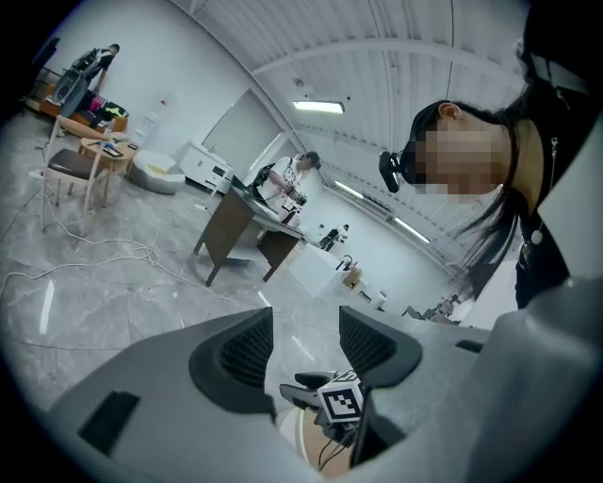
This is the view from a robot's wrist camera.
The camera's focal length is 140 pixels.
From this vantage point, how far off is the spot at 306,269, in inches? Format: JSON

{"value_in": 87.5}

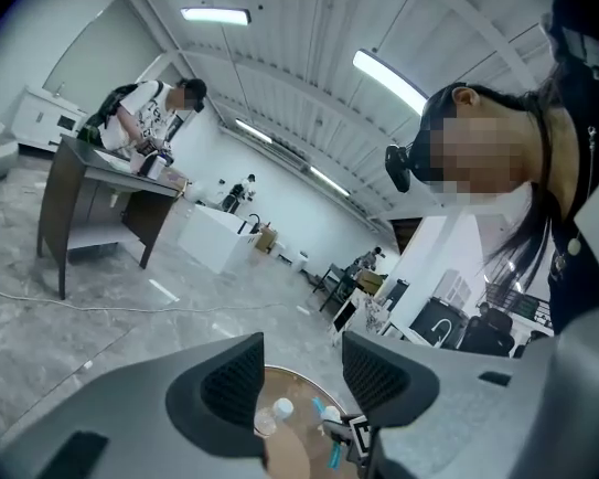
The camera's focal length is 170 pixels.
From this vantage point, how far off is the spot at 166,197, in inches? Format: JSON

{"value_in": 40.9}

